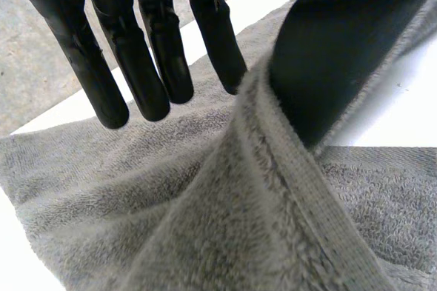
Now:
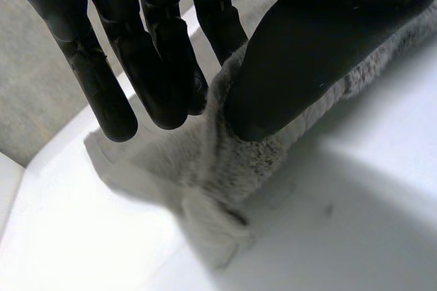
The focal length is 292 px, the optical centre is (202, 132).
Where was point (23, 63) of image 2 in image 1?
out of view
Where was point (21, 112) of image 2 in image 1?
out of view
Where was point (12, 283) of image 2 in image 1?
out of view
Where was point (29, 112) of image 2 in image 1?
out of view
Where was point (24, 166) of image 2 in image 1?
out of view
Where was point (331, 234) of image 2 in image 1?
out of view
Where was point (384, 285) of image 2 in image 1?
out of view
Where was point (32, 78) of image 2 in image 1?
out of view
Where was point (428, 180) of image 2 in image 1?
out of view
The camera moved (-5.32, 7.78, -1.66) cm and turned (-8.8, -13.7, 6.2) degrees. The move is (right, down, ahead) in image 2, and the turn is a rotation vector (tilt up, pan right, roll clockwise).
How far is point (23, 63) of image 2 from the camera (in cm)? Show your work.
Match in image 1: out of view, so can't triangulate
Depth ≈ 57.3 cm
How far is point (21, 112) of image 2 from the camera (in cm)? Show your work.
Match in image 1: out of view, so can't triangulate
Depth ≈ 60.0 cm
